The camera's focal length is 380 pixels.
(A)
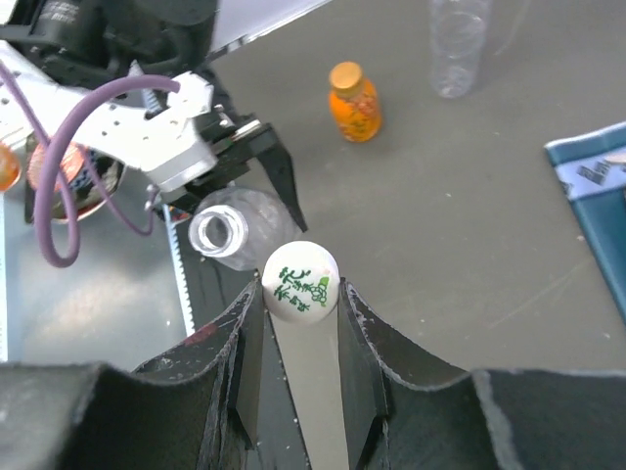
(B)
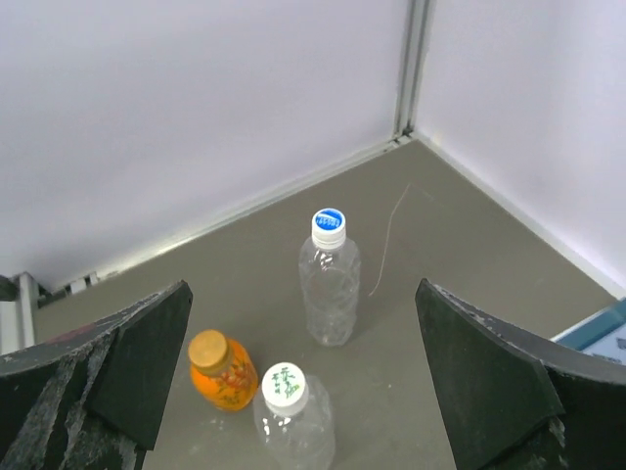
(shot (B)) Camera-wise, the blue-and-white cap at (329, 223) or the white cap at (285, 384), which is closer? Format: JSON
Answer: {"value": "white cap"}
